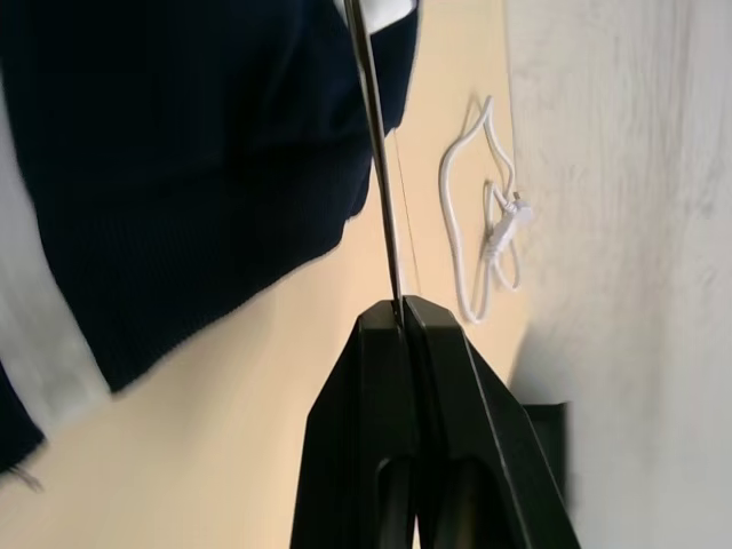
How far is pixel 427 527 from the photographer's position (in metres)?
0.07

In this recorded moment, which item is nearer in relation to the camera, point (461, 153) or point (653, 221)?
point (461, 153)

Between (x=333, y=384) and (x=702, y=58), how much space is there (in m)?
0.64

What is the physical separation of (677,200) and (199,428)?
0.65 metres

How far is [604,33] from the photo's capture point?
525 mm

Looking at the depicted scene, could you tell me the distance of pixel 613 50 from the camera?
53.0 centimetres

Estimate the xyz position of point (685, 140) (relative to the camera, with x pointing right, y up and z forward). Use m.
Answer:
(0.397, 0.164, 0.544)

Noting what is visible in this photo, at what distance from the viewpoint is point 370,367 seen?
0.07 m

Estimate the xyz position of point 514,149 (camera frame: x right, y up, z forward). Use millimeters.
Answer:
(215, 174, 627)

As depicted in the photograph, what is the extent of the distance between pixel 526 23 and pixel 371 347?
609mm

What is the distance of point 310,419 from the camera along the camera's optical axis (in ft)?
0.21

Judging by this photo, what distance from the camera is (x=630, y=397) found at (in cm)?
73.4

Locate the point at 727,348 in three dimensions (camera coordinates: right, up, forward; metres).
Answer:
(0.529, -0.107, 0.641)

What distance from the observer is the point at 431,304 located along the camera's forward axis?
0.09 metres

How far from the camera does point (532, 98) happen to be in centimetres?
58.7

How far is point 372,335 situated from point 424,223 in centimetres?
27.5

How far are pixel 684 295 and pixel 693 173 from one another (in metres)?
0.18

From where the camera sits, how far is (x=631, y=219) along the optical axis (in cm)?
61.4

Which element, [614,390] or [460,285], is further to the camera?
[614,390]

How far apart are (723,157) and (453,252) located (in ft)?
1.32

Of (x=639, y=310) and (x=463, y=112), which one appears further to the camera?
(x=639, y=310)
